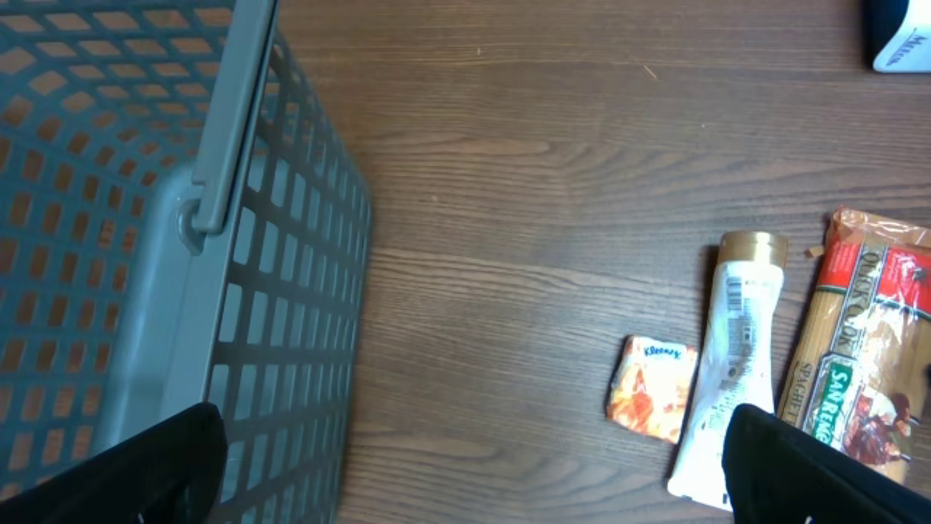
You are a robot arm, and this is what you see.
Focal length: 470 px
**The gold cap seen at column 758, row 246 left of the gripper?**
No

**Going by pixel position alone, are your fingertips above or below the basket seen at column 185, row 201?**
The fingertips appear below the basket seen at column 185, row 201 in the camera image.

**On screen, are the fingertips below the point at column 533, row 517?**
No.

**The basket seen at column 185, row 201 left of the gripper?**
Yes

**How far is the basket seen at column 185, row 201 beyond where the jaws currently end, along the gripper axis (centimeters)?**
Roughly 33.8 cm.

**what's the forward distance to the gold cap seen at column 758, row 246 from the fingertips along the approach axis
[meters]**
That'd be 0.259 m.

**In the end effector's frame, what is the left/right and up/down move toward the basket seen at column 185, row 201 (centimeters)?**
You'd move 25.8 cm left and 6.5 cm down.

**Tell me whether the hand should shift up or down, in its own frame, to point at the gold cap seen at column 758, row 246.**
The gripper should go down.

